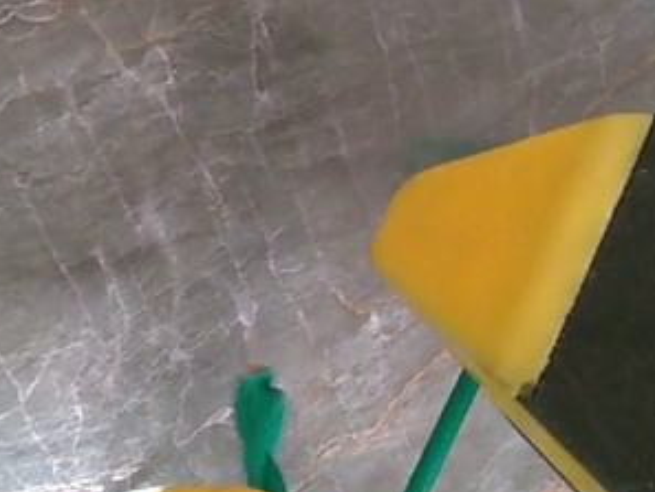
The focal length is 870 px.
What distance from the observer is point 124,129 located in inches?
6.38

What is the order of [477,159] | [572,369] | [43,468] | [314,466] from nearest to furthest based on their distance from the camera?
[572,369], [477,159], [43,468], [314,466]

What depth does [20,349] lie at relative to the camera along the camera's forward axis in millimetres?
155

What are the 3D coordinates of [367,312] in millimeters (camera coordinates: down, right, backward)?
(15, 9, -204)

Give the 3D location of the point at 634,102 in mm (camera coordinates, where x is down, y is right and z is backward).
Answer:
(-40, 85, -255)

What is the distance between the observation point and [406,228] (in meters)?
0.12

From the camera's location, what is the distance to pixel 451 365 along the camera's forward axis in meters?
0.22

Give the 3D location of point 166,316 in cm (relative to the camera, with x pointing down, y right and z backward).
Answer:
(1.4, -3.2, -17.2)

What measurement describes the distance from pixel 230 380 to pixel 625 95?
0.465 feet

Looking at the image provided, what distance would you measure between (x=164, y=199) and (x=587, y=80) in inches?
5.10

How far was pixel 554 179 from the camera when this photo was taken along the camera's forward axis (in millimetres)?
104

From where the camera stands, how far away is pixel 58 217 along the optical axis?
156 mm

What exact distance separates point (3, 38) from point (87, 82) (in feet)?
0.06

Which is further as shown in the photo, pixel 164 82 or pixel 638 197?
pixel 164 82

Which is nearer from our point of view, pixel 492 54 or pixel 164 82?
pixel 164 82

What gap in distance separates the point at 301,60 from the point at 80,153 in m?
0.05

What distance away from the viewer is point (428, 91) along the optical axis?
0.683ft

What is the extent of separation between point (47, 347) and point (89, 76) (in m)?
0.05

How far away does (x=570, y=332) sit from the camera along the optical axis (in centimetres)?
9.8

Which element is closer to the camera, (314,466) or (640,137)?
(640,137)

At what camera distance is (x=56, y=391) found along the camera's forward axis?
0.16 metres

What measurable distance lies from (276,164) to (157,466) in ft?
0.22

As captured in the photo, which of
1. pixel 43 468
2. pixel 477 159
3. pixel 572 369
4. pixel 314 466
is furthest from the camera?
pixel 314 466
